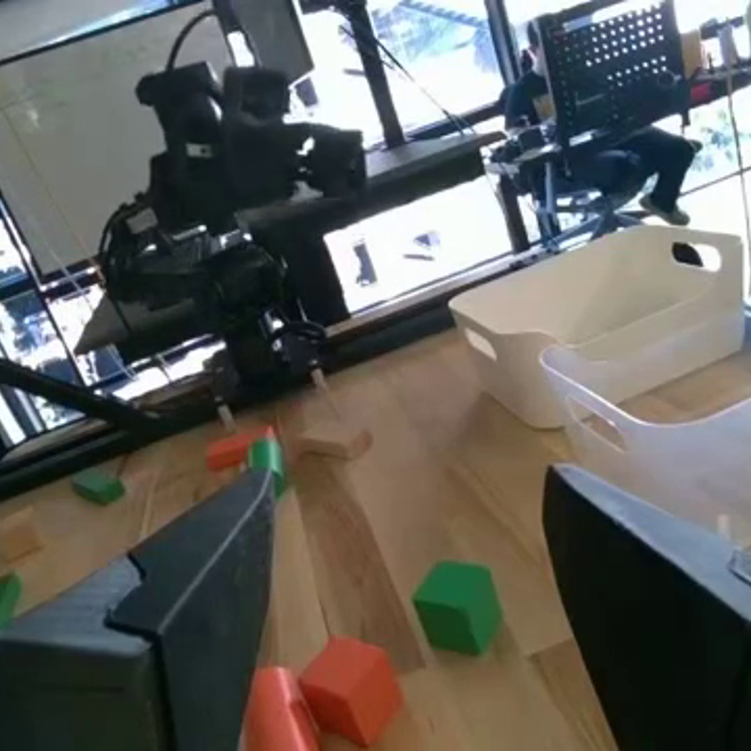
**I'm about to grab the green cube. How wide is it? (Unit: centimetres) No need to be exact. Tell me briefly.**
Close to 5 cm.

